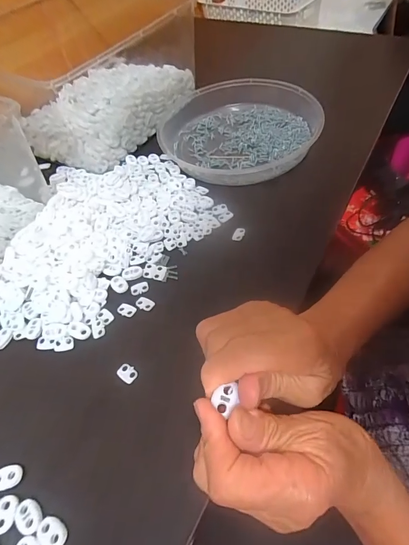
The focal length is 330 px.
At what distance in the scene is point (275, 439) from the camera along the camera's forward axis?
18.4cm

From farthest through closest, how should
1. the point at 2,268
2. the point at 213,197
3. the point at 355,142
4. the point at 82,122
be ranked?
the point at 355,142
the point at 82,122
the point at 213,197
the point at 2,268

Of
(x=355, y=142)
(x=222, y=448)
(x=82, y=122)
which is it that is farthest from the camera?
(x=355, y=142)

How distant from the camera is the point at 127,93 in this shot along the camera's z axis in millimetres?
486

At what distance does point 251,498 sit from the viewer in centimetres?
16.2

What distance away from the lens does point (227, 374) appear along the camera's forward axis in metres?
0.194

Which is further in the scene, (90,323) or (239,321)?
(90,323)

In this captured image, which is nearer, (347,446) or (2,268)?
(347,446)

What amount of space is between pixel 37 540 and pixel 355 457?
225 mm

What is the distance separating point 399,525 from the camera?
0.196 metres

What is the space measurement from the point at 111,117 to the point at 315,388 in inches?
17.53

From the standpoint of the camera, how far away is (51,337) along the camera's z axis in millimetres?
345

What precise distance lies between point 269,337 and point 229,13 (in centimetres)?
102.0

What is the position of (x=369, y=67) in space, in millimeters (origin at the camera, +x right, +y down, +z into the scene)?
(356, -438, 655)

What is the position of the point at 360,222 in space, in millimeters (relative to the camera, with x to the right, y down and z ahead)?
(383, -122, 764)

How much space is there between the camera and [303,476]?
16.5cm

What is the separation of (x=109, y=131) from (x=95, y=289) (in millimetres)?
234

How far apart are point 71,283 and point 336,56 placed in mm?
681

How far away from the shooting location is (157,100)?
511 mm

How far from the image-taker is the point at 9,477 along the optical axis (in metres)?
0.280

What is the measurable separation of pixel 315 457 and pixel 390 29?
125.5cm

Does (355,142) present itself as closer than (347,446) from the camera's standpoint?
No

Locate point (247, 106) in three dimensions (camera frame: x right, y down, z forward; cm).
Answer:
(7.8, -28.4, 54.8)
